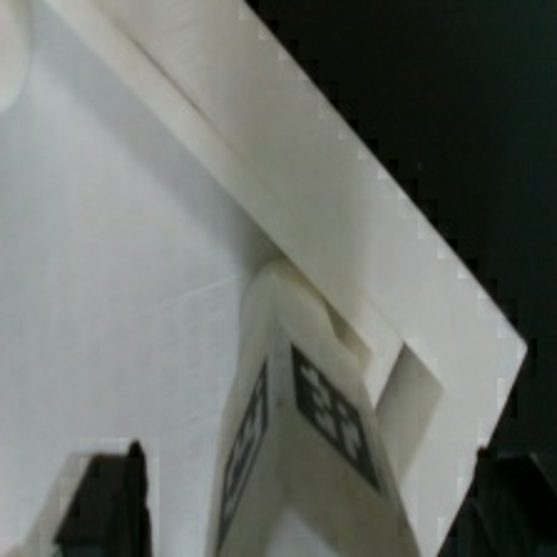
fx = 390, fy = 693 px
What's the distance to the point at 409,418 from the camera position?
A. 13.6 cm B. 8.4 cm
A. 13.6 cm
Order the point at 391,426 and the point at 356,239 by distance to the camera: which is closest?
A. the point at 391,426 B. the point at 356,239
B. the point at 356,239
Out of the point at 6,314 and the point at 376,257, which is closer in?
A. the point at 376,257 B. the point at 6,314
A. the point at 376,257
